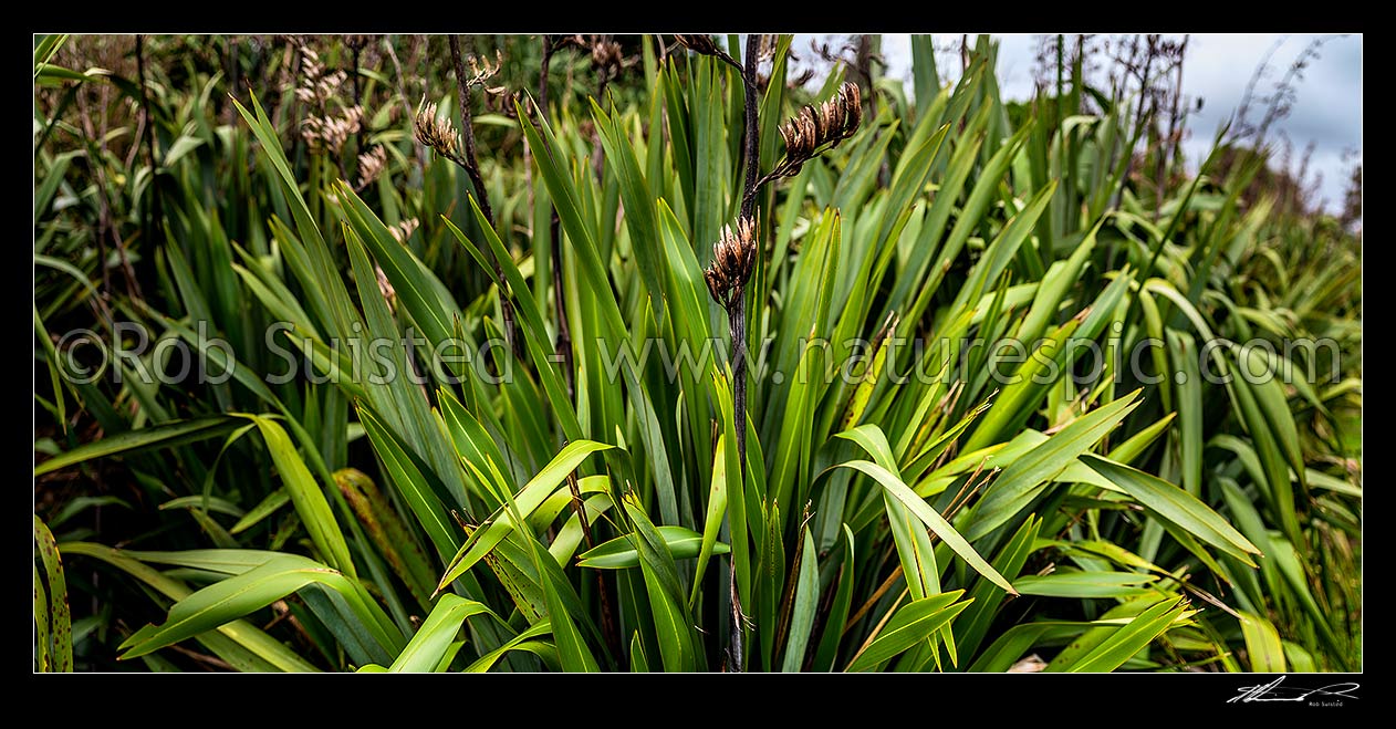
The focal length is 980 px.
If the dried seed head at (x=820, y=128) and the brown seed capsule at (x=731, y=261) were placed side by side, the bigger would be the dried seed head.
